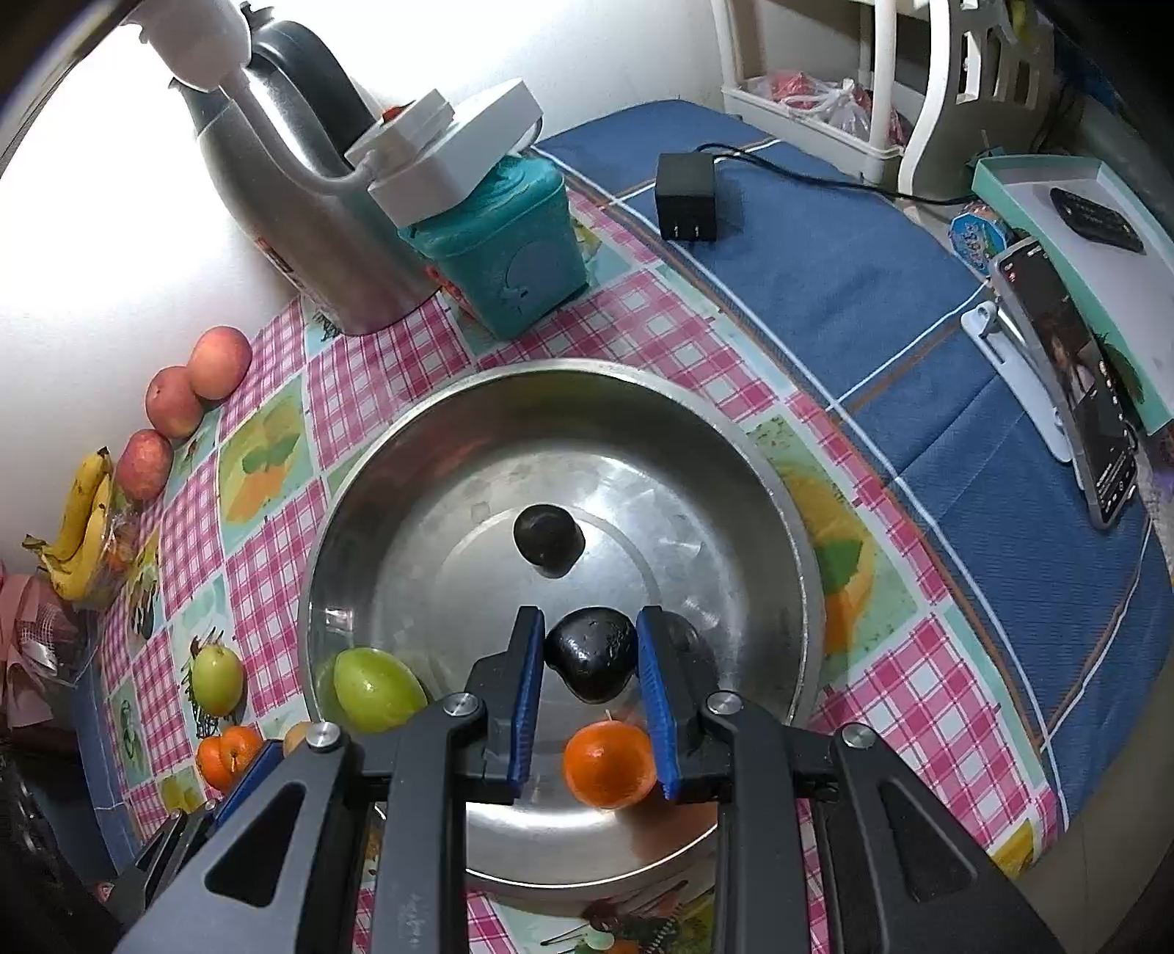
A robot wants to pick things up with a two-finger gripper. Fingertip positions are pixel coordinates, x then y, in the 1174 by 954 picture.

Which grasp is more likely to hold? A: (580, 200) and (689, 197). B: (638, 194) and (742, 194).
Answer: B

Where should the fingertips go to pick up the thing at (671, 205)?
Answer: [[646, 205], [732, 205]]

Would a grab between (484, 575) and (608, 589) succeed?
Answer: No

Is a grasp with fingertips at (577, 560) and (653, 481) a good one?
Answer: No

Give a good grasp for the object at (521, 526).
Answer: [[516, 580], [585, 496]]

